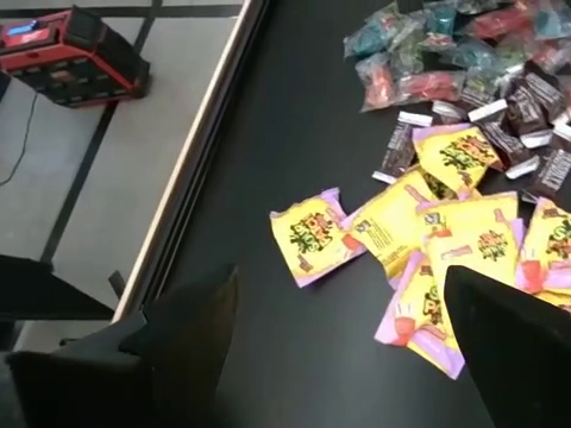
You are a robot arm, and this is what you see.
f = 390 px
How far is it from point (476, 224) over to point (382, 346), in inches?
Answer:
5.1 in
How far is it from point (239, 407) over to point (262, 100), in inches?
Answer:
12.9 in
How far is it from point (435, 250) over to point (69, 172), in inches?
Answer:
74.7 in
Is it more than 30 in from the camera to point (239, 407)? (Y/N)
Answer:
N
